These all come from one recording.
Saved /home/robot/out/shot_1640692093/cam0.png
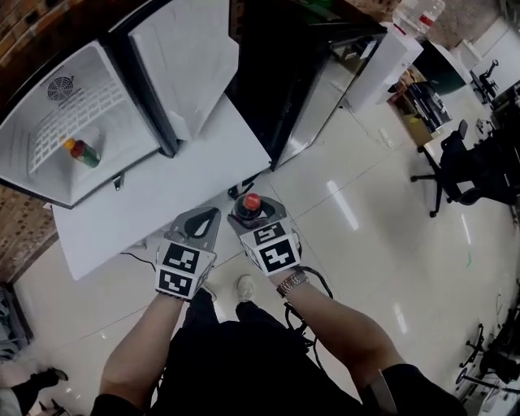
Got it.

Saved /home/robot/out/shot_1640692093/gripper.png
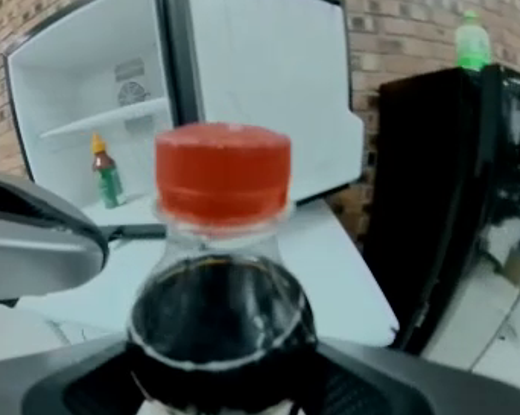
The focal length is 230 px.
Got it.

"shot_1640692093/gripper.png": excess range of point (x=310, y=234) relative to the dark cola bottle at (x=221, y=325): 36.6 cm.
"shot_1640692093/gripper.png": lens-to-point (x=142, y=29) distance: 39.2 cm.
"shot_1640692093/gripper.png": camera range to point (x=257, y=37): 32.9 cm.
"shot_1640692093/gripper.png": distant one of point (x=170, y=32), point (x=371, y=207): Point (x=371, y=207).
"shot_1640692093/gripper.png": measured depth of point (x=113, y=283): 30.5 cm.
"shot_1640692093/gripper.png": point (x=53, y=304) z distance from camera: 25.3 cm.
